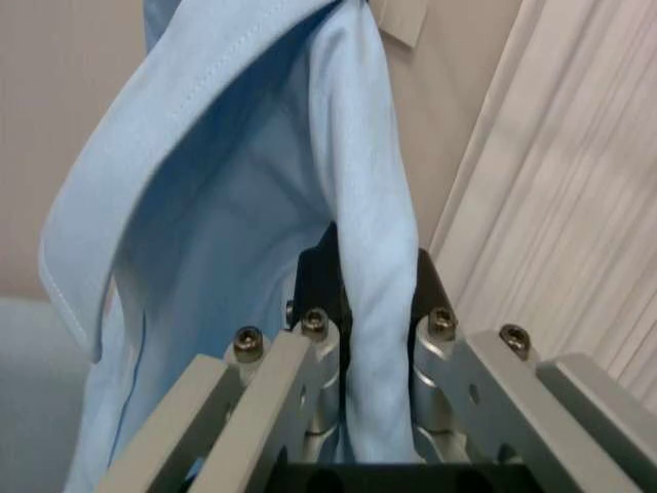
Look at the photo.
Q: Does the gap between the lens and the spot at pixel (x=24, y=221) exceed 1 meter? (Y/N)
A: N
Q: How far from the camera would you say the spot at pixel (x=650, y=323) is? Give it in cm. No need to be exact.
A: Roughly 42 centimeters.
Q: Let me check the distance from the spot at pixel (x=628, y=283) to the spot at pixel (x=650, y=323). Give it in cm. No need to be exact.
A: Roughly 4 centimeters in a straight line.
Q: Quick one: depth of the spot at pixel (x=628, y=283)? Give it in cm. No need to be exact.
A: Around 44 centimeters.
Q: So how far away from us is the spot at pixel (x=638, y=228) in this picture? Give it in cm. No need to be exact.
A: Close to 44 centimeters.
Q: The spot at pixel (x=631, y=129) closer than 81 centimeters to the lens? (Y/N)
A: Y
